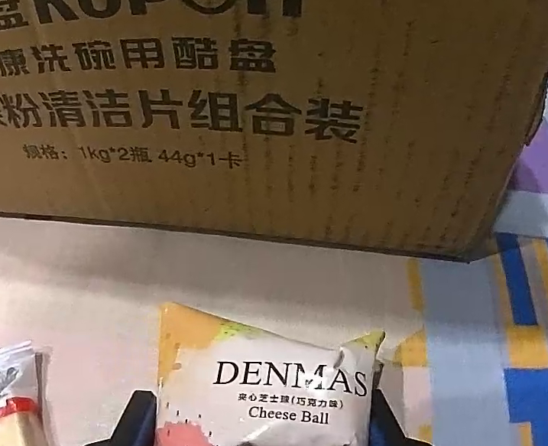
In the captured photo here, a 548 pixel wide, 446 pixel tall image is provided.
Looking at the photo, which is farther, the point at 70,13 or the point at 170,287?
the point at 170,287

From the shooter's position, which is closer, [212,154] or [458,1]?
[458,1]

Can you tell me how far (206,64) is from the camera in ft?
0.355

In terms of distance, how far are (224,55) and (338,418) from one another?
0.086 m

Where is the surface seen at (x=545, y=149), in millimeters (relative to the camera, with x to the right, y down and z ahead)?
(131, -39, 200)

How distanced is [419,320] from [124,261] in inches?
3.94

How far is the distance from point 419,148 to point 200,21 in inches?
2.49

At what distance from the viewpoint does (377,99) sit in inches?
4.31

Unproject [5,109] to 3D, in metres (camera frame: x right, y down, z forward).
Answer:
(-0.081, -0.037, 0.124)

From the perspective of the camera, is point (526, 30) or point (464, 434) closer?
point (526, 30)

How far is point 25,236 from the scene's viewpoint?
6.47 inches

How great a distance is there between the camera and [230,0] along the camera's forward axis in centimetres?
9.4

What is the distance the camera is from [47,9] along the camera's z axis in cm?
9.7

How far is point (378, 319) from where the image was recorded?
14.2 cm

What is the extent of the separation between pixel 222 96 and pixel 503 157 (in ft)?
0.248

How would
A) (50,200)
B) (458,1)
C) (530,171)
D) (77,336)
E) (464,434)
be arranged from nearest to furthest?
(458,1) → (464,434) → (77,336) → (50,200) → (530,171)

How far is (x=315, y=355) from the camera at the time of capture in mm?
104

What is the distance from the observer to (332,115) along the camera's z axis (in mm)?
116

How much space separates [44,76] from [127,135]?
30 millimetres

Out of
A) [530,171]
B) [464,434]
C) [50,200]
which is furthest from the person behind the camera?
[530,171]

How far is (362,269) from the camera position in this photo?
0.505ft

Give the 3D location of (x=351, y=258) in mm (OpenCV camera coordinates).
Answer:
(26, 12, 157)

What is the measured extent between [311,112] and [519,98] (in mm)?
52
